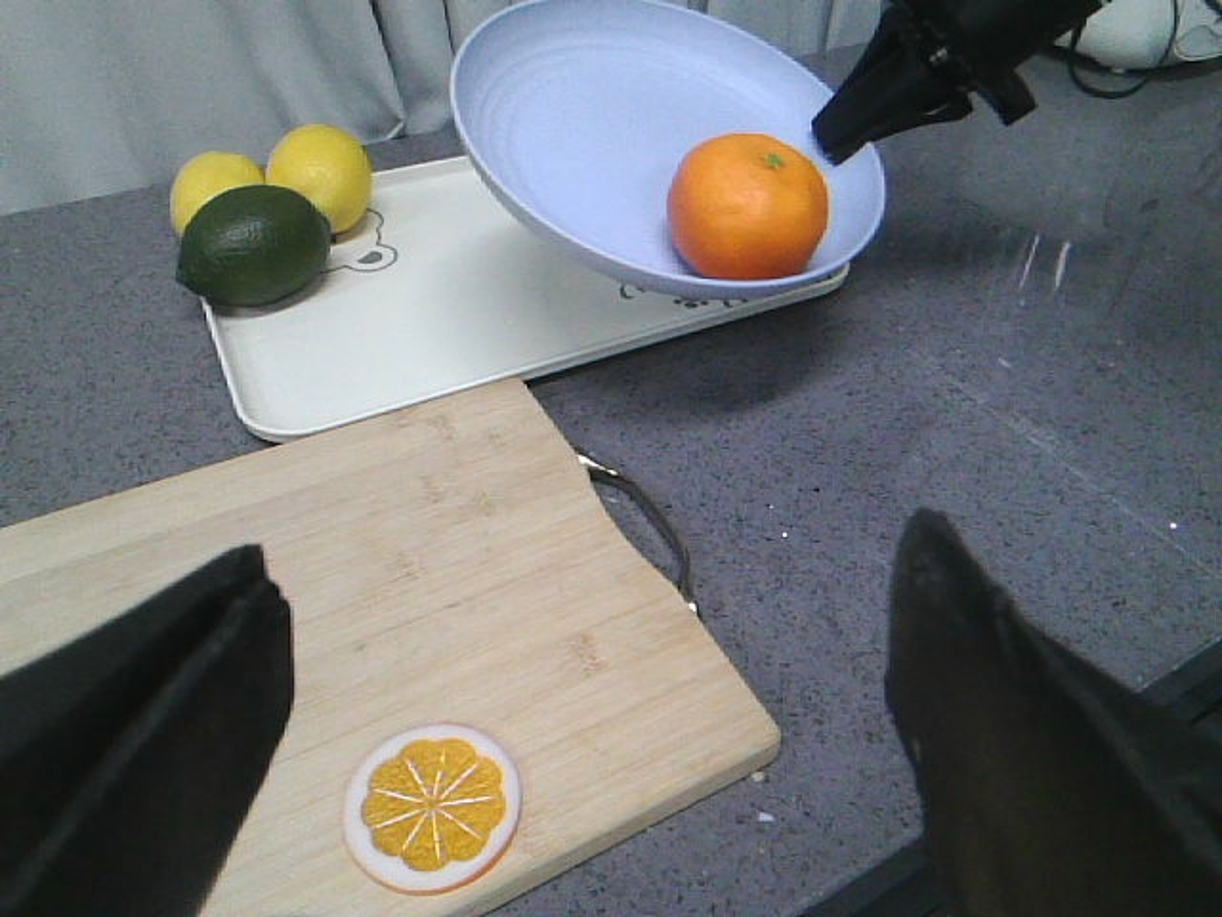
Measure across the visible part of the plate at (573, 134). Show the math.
Real size ≈ 22.0 cm
Edge pixels: (457, 65), (876, 232)
Size in pixels = √((876 - 457)² + (232 - 65)²) = 451 px
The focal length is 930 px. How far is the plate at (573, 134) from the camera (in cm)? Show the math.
Depth = focal length × real size / size in pixels = 930 × 22.0 / 451 = 45.4 cm
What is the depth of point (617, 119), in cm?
51.0
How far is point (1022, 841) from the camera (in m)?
0.080
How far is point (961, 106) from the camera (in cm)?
49.2
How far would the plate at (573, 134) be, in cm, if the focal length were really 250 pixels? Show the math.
Depth = focal length × real size / size in pixels = 250 × 22.0 / 451 = 12.2 cm
